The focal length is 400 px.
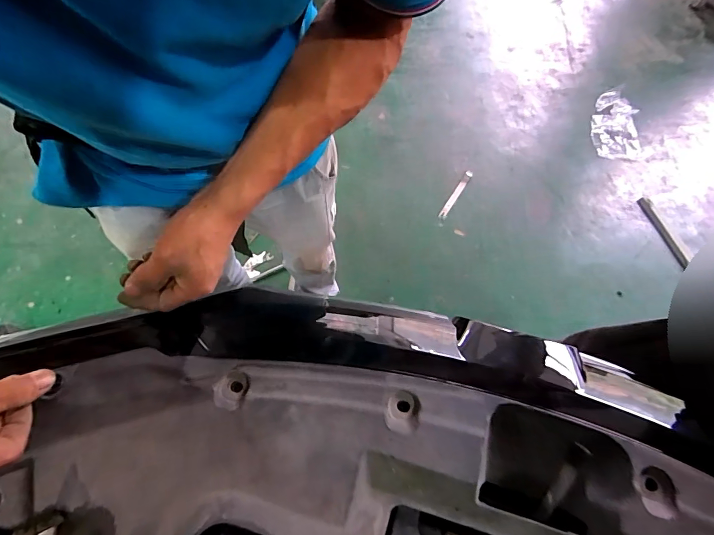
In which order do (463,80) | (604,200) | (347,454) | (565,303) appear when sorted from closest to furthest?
(347,454), (565,303), (604,200), (463,80)

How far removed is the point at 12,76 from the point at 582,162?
1626mm

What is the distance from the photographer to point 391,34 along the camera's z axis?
0.34 m

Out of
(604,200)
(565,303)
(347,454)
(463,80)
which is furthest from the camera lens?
(463,80)

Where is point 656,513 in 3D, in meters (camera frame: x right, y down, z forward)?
(0.241, 0.198, 0.321)

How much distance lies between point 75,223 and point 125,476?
133.7 centimetres

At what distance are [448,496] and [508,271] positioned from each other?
105.2 centimetres

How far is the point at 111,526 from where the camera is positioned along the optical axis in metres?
0.32

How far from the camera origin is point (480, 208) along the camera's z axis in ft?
4.57

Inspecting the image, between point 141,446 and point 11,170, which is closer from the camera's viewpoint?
point 141,446

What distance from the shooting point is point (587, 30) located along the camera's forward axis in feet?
5.64

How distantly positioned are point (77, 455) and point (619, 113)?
1782mm

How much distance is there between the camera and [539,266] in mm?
1298

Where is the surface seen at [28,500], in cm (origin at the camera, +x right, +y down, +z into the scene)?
(-27.8, 19.7, 33.9)

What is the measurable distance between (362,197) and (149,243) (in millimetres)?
960

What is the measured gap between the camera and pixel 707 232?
1289mm

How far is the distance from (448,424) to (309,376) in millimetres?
134

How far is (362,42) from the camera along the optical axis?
0.34m

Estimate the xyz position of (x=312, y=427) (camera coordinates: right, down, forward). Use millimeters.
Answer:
(-40, 142, 354)

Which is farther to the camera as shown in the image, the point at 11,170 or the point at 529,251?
the point at 11,170

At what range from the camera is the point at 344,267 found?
135.0cm

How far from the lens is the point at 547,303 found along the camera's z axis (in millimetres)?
1235

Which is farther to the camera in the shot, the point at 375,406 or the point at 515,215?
the point at 515,215
